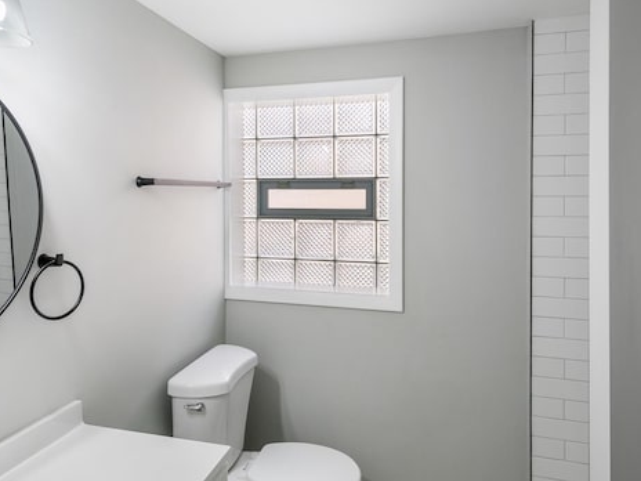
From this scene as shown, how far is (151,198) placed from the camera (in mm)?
1953

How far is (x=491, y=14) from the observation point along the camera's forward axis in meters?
2.07

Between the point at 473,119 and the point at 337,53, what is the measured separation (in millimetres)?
741

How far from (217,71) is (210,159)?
485 millimetres

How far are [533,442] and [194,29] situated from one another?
2405mm

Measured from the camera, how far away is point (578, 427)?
2143 millimetres

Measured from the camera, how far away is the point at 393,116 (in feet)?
7.80

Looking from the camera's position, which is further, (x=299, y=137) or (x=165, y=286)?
(x=299, y=137)

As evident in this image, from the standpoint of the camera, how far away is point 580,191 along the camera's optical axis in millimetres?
2133

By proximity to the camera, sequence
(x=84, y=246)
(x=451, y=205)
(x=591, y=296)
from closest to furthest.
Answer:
(x=591, y=296)
(x=84, y=246)
(x=451, y=205)

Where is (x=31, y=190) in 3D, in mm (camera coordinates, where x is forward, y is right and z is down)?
(1359, -840, -146)

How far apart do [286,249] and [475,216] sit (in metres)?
1.00

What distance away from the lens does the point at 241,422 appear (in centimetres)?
224

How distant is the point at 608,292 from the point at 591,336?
175 mm

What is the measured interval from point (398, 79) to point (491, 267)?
99 cm

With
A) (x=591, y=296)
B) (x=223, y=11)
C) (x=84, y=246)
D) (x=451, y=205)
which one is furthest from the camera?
(x=451, y=205)

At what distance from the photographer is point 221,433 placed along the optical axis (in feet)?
6.58

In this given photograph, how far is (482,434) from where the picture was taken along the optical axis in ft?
7.60

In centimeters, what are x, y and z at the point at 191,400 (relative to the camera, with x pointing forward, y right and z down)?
(196, -53, 66)

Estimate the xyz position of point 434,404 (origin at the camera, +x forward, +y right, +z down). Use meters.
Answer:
(2.37, 0.55, 0.79)

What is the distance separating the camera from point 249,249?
2.74 metres

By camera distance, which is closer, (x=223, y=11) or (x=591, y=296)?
(x=591, y=296)
